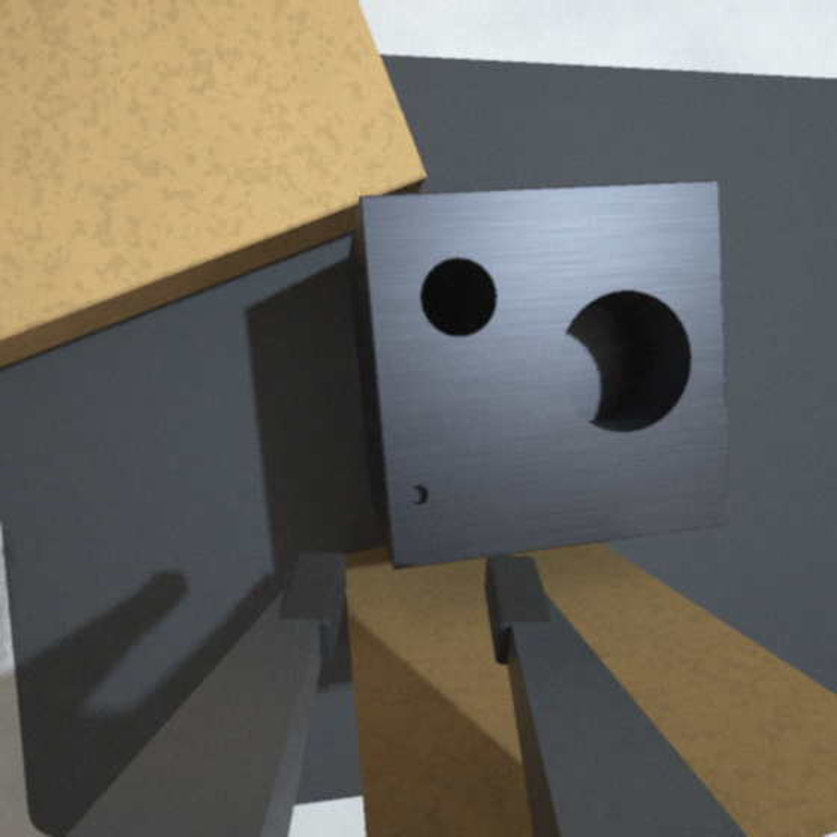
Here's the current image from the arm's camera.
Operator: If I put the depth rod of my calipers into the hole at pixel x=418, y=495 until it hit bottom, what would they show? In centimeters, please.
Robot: 0.3
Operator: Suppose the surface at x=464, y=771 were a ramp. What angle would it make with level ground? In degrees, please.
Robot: 90
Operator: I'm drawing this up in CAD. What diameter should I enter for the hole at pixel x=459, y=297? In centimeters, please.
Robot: 1.8
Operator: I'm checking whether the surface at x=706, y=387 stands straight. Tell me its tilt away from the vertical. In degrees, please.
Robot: 90
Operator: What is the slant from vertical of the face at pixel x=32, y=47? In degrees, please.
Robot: 90
